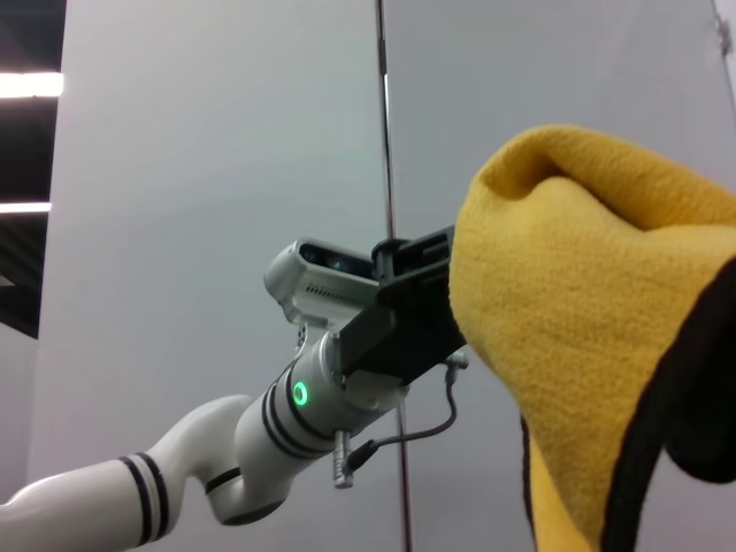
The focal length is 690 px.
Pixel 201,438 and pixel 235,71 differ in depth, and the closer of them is pixel 201,438.
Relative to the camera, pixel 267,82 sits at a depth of 842 millimeters.
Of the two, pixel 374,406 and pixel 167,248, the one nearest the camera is pixel 374,406.
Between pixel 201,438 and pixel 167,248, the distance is 352 millimeters.
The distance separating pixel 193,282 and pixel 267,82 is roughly 258 millimeters.
